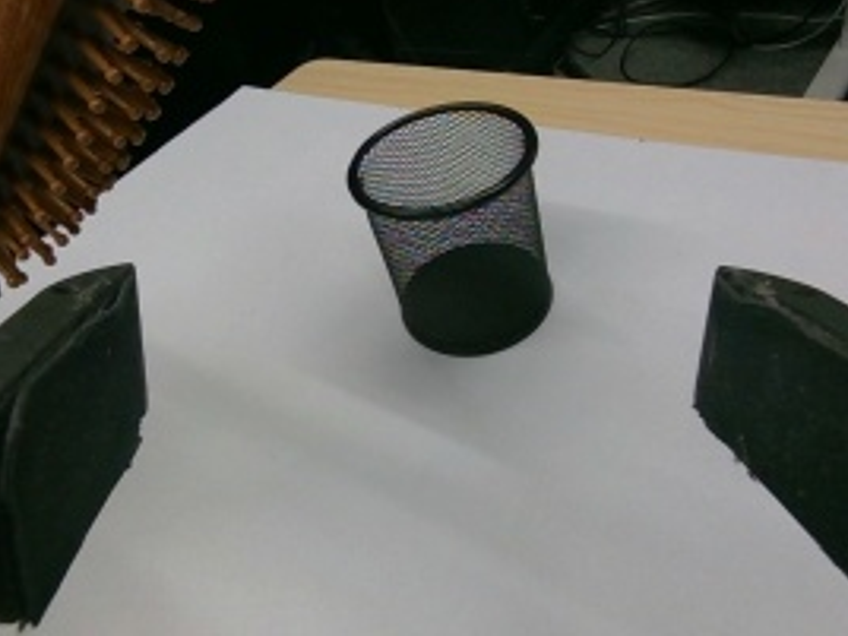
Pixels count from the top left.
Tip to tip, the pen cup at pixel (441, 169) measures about 12.9 cm.
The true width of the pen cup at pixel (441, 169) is 7.7 cm.
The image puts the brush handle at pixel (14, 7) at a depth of 13.9 cm.
